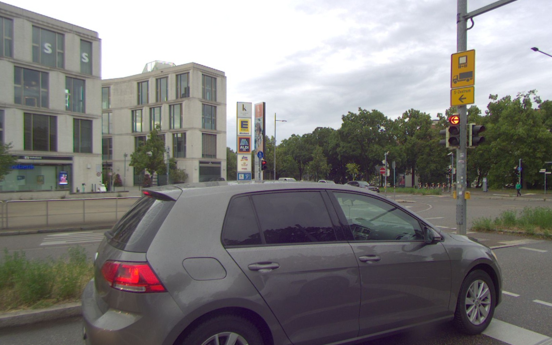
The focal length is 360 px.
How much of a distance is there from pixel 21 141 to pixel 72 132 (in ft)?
15.3

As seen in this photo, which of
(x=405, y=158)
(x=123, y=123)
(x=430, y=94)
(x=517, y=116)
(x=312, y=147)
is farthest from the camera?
(x=312, y=147)

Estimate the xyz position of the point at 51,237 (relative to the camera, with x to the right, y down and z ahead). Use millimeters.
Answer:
(-6313, 1762, 10263)

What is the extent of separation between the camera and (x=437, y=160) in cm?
5562

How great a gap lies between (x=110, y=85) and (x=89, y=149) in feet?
74.8

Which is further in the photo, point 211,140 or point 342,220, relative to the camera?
point 211,140

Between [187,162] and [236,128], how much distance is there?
12.7 metres

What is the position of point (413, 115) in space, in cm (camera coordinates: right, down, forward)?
(2844, -1138, 7260)

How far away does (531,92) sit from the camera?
155 feet

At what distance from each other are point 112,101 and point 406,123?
52443 millimetres

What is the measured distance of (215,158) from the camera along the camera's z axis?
51.9 metres

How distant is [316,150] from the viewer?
59.3 meters

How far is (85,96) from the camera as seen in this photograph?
37.8 metres

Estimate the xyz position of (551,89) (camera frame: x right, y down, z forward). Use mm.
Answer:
(22318, -6478, 28116)

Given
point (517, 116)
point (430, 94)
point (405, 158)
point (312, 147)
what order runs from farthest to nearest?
point (312, 147)
point (405, 158)
point (517, 116)
point (430, 94)

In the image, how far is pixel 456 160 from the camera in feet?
173

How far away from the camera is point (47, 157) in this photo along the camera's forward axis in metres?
34.9

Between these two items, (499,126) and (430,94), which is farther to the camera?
(499,126)

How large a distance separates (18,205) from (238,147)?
22648mm

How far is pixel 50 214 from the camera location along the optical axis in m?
15.6

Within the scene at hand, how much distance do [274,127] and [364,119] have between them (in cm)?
1877

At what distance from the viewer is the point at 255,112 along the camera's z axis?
40365mm

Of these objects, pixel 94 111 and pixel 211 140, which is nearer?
pixel 94 111
